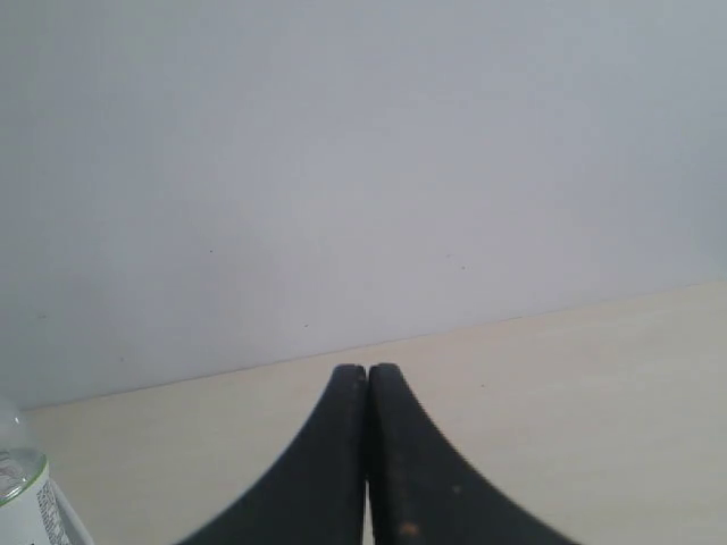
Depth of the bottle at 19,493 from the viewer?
31.1 centimeters

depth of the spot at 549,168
64.7 centimeters

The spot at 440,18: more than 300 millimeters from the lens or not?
yes

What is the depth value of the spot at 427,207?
66.2 centimeters

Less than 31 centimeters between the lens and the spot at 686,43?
no

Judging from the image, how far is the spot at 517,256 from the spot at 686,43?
28.7 centimeters

